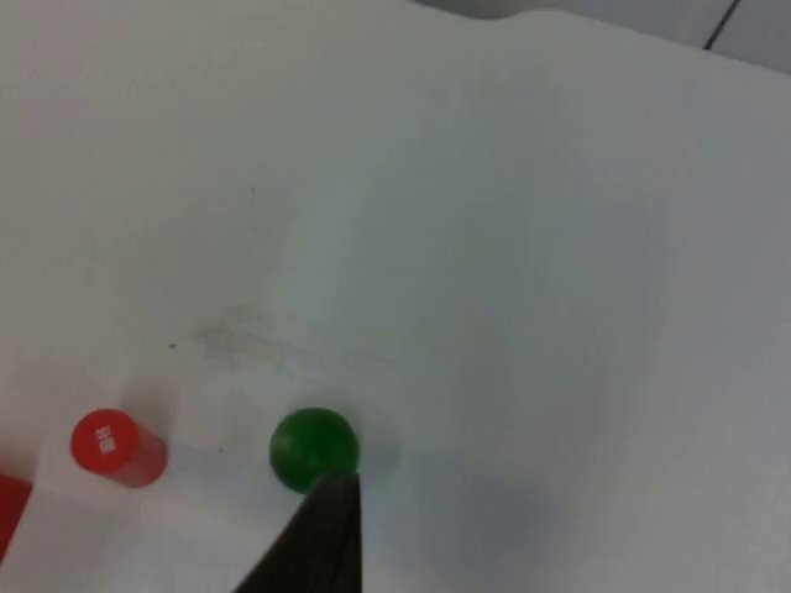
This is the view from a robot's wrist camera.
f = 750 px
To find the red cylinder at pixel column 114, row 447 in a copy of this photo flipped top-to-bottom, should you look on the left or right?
left
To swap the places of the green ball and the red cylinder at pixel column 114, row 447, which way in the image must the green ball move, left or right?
left
